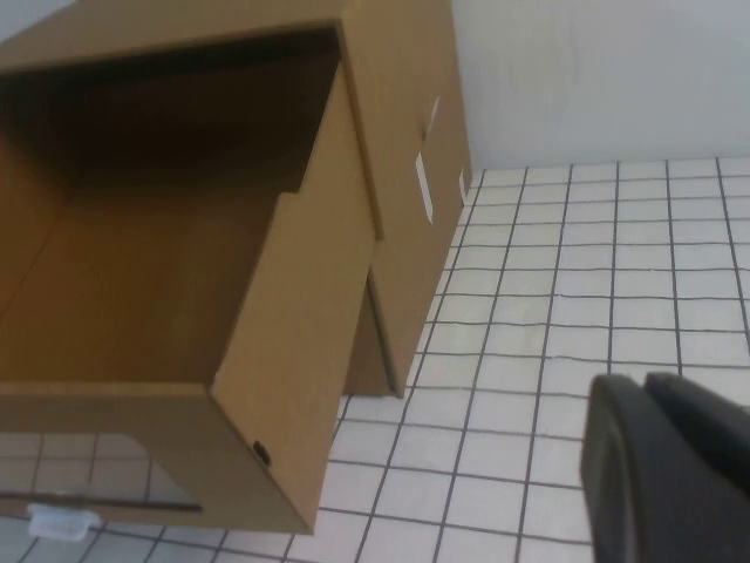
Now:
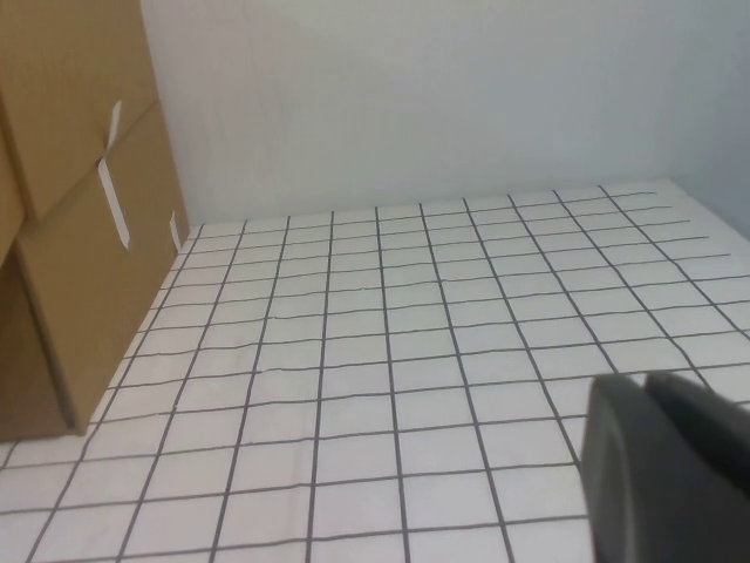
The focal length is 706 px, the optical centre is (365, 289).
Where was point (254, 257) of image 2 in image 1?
[537, 216]
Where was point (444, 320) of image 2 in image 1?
[740, 321]
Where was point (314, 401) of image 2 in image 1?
hidden
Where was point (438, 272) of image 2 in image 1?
[736, 257]
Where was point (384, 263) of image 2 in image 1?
[675, 238]
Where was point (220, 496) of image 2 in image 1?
[521, 484]
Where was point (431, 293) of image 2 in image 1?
[727, 284]
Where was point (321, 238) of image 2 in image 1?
[606, 198]
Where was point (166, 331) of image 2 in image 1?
[460, 297]
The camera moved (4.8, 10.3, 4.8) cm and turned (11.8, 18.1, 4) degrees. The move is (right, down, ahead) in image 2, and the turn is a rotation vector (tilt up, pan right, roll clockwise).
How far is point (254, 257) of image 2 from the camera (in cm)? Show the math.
In image 1: (537, 216)
Lens distortion: small
Corrected for the turn = (537, 216) rotated by (-11.8, -18.1, -4) degrees = (310, 359)
Disparity in y = 359 - 257 = 102 px
Pixels from centre = 359 - 289 = 70 px
Depth = (focal length * move down - pixels from centre * move ahead) / disparity = (706 * 10.3 - 70 * 4.8) / 102 = (7271.8 - 336) / 102 = 6935.8 / 102 = 68.0 cm
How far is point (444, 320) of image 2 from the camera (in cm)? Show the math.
In image 1: (740, 321)
Lens distortion: small
Corrected for the turn = (740, 321) rotated by (-11.8, -18.1, -4) degrees = (499, 443)
Disparity in y = 443 - 320 = 123 px
Pixels from centre = 443 - 289 = 154 px
Depth = (focal length * move down - pixels from centre * move ahead) / disparity = (706 * 10.3 - 154 * 4.8) / 123 = (7271.8 - 739.2) / 123 = 6532.6 / 123 = 53.1 cm
